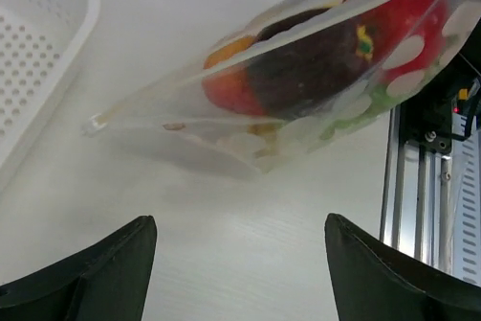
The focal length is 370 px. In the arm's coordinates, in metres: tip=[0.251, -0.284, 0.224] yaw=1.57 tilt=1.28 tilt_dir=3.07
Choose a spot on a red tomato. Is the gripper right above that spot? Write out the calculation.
Red tomato: at (408, 12)
Going straight down, the gripper lands at: (187, 285)
Gap right in the picture: about 0.085 m
Gap up in the picture: about 0.112 m
Picture right, in the arm's axes = (cos(yaw), sin(yaw)) = (cos(1.57), sin(1.57)) = (0.001, 1.000)
Picture up, in the arm's axes = (-sin(yaw), cos(yaw)) = (-1.000, 0.001)
Move = gap right * picture right + gap up * picture up = 0.085 * (0.001, 1.000) + 0.112 * (-1.000, 0.001) = (-0.112, 0.085) m
Target = tip + move = (0.251, -0.284) + (-0.112, 0.085) = (0.139, -0.199) m
Length of the move = sqrt((-0.112)^2 + 0.085^2) = 0.141 m
Lined up (within 0.02 m)? 0.141 >= 0.02, so no
